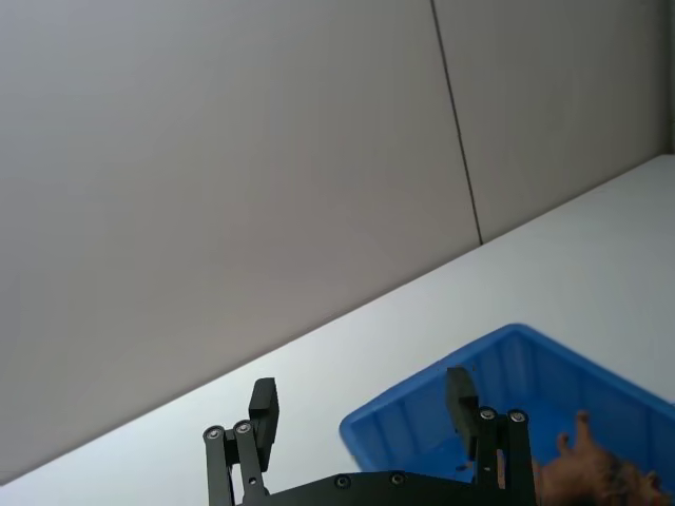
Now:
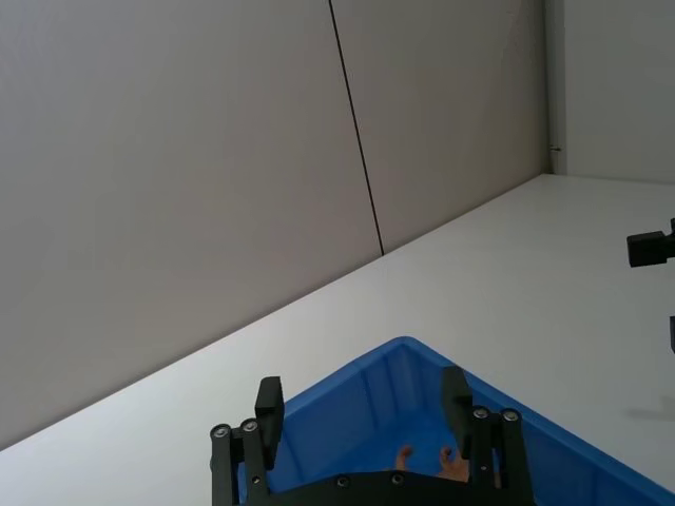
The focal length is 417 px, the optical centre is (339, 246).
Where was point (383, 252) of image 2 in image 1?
[481, 241]
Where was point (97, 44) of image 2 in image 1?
[222, 58]
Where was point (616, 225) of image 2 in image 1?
out of view
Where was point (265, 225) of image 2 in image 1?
[367, 215]
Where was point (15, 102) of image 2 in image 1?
[160, 115]
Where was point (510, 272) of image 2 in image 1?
[627, 260]
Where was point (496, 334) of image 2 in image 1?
[612, 325]
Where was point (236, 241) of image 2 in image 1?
[341, 232]
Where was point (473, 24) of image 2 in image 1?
out of view
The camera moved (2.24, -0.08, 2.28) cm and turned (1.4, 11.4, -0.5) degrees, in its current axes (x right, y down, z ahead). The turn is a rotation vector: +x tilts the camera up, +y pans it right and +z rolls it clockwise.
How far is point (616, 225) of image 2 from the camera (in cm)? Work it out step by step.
Match in image 1: out of view, so can't triangulate
Depth ≈ 57.5 cm
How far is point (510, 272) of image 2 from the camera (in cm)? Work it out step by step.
Match in image 1: (627, 260)
Lens distortion: small
Without the rotation = (627, 260) rotated by (-1.4, -11.4, 0.5) degrees = (518, 270)
Disparity in x = 518 − 510 = 8 px, too small to triangulate
Depth ≈ 53.5 cm
